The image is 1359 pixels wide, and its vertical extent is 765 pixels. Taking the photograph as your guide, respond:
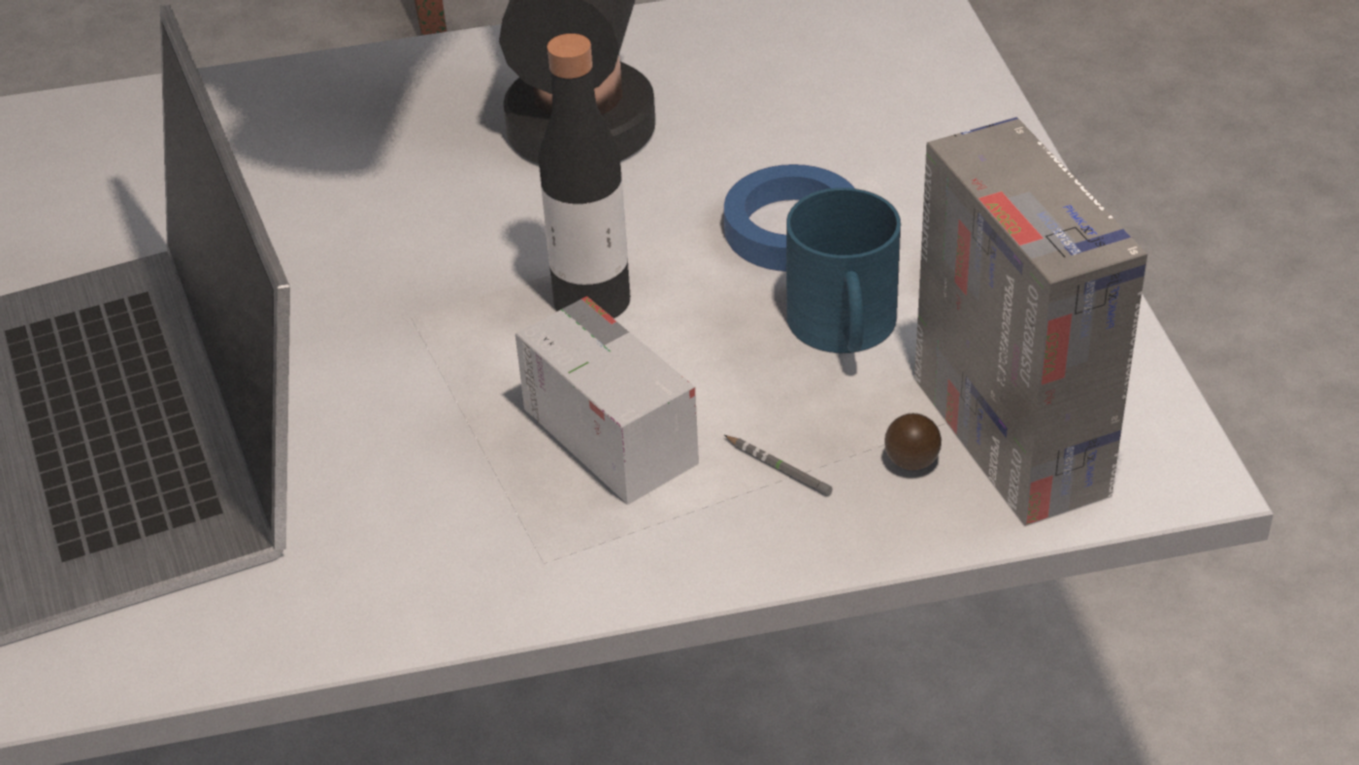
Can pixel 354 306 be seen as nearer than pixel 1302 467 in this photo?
Yes

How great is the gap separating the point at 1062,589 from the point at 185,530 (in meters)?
1.094

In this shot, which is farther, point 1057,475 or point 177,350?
point 177,350

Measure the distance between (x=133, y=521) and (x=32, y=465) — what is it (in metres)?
0.103

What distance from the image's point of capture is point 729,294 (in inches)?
61.44

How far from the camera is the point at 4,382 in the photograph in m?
1.502

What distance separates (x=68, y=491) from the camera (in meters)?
1.411

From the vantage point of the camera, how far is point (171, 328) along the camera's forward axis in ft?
5.052

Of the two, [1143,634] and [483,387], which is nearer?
[483,387]

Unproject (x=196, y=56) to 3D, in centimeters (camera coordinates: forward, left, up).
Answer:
(301.9, 72.3, 48.7)

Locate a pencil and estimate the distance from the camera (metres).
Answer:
[781,465], 1.410 metres

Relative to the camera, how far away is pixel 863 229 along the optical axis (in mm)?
1522

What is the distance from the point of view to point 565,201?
1.464 meters

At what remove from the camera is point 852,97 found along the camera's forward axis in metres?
1.752

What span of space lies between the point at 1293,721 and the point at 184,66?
1272mm

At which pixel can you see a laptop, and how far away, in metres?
(149, 397), 1.481 metres

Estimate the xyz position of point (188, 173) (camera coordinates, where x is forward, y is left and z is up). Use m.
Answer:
(1.463, 0.356, 0.152)

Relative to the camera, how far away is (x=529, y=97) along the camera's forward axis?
171.0 centimetres

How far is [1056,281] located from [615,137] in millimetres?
548
